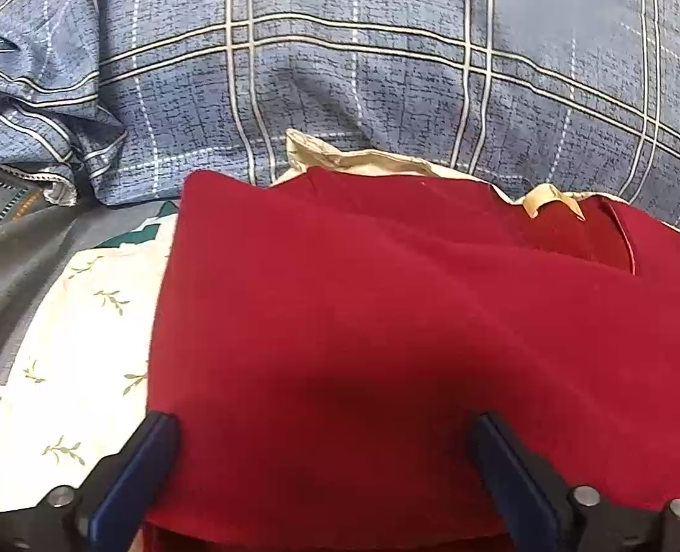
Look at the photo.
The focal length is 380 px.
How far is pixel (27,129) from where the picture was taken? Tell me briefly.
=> Pixel (27,129) sits 17.7 centimeters from the camera.
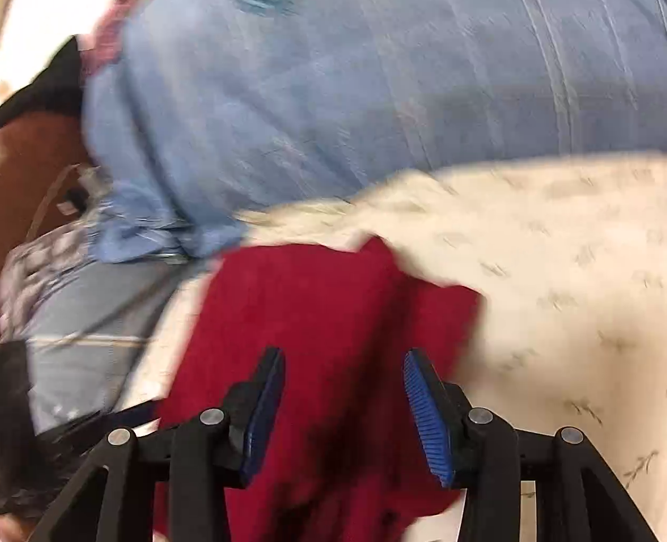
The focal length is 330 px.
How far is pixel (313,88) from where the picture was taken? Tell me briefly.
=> Pixel (313,88) sits 31.1 centimeters from the camera.
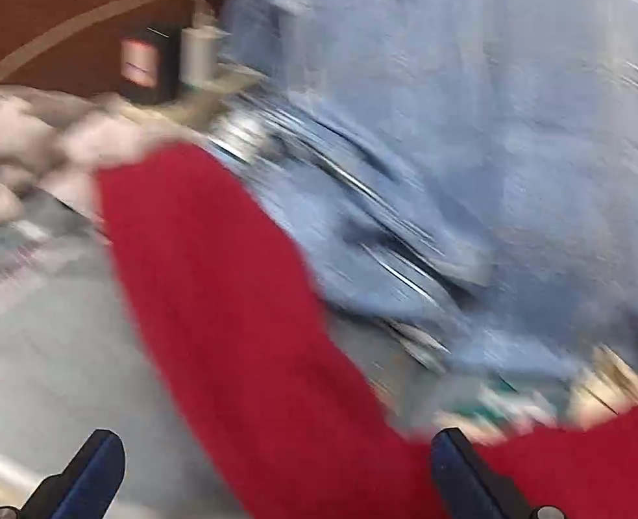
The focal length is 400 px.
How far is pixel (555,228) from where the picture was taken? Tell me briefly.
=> Pixel (555,228) sits 27.2 centimeters from the camera.
